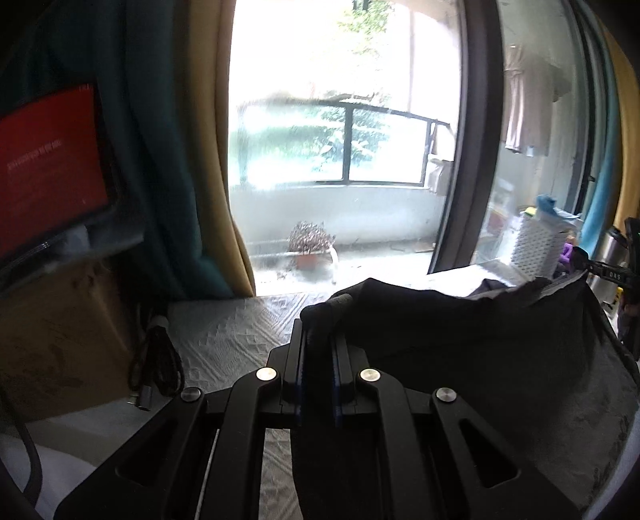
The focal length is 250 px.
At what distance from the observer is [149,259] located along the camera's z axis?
23.2 cm

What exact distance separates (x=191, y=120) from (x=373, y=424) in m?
0.22

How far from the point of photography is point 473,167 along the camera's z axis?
1.191ft

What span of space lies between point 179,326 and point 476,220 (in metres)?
0.54

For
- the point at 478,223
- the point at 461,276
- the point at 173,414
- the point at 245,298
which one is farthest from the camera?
the point at 478,223

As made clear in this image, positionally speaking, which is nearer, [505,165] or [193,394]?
[193,394]

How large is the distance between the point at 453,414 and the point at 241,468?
59 mm

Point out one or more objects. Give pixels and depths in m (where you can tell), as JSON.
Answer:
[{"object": "dark garment", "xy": [459, 332]}, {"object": "table cover", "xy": [224, 332], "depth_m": 0.248}]

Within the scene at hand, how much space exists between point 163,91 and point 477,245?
0.62 meters

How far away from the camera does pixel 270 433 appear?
0.16 metres

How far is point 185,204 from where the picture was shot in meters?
0.19

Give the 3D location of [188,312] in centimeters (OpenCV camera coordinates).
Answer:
(-15.6, 5.6, 26.4)

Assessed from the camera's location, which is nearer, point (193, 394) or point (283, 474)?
point (193, 394)

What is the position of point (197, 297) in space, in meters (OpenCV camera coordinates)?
(-0.154, 0.040, 0.288)

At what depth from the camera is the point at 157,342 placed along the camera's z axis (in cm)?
18.8

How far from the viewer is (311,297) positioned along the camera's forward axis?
1.033 feet

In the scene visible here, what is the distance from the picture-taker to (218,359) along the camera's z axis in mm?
215

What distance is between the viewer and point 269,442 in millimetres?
151
